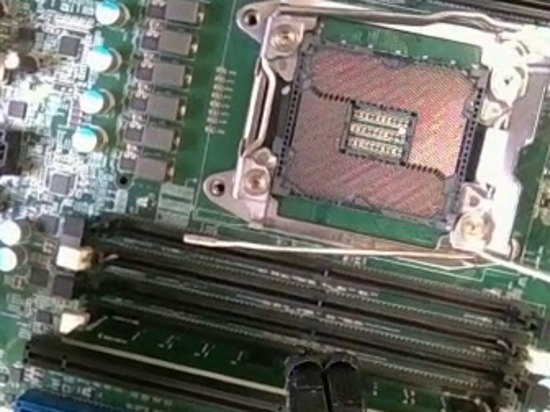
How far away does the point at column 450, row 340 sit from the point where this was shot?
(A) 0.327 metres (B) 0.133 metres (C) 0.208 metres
(C)

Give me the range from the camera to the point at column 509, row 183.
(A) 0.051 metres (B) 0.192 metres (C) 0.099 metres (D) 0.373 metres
(B)

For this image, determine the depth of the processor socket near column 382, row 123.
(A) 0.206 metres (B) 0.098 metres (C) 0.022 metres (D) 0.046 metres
(A)

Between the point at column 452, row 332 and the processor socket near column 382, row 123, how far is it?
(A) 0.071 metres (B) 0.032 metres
(A)

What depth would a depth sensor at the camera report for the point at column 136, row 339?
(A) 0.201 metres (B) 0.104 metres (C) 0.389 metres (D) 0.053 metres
(A)

